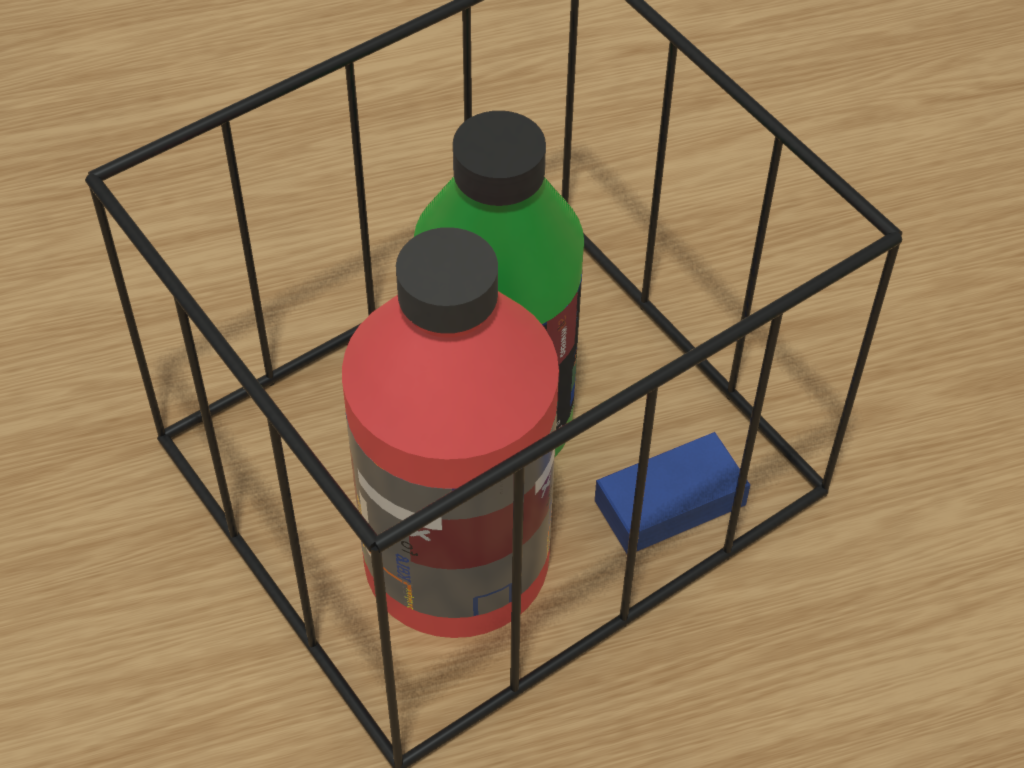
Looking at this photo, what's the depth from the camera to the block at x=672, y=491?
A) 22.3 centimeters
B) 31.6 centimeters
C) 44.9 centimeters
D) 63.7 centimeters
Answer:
D)
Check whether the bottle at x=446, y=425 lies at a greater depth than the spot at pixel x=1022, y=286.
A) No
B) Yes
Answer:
A)
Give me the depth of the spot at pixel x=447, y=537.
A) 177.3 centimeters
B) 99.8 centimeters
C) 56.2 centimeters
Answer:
C)
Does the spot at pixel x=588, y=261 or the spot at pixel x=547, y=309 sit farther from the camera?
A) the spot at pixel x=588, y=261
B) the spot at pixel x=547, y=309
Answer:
A)
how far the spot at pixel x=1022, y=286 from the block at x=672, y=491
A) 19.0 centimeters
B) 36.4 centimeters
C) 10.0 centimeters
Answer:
A)
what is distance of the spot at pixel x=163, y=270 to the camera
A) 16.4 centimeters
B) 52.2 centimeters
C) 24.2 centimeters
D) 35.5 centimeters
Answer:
B)
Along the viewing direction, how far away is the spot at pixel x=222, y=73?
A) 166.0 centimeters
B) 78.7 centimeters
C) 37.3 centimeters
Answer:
B)
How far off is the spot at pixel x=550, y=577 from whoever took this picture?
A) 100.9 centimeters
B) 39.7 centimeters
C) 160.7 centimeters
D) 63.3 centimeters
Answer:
D)
